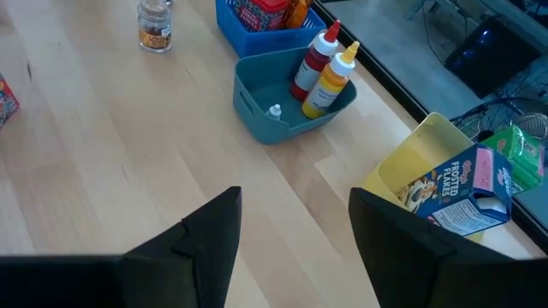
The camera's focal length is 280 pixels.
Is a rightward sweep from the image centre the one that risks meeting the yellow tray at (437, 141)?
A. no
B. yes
B. yes
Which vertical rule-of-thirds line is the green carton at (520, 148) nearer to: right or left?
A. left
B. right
B. right
